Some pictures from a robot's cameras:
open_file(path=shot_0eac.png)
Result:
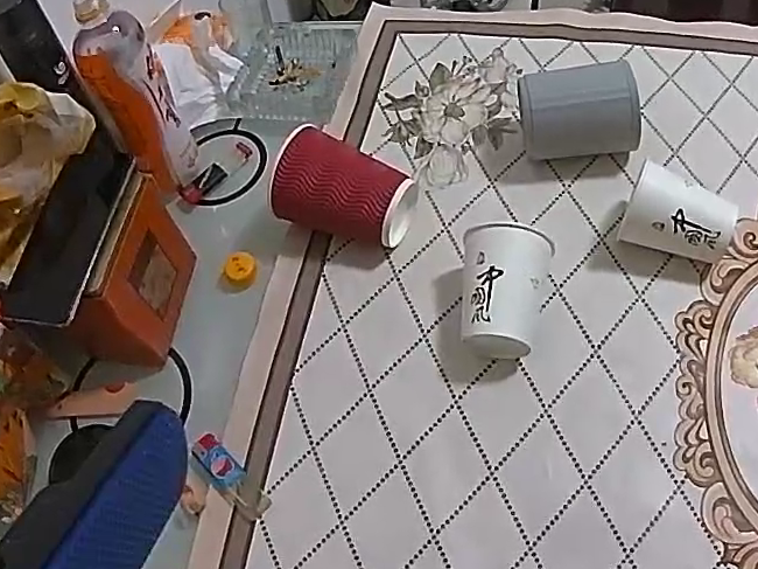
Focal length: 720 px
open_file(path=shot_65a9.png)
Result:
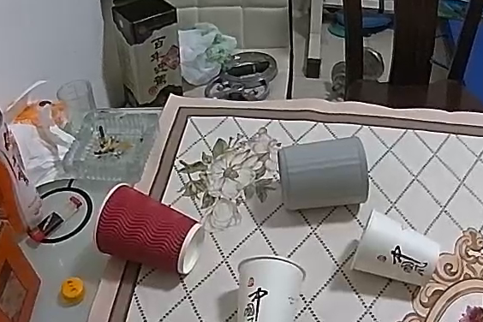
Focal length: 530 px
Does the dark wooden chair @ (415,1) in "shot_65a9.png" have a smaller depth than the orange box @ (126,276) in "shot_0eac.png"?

no

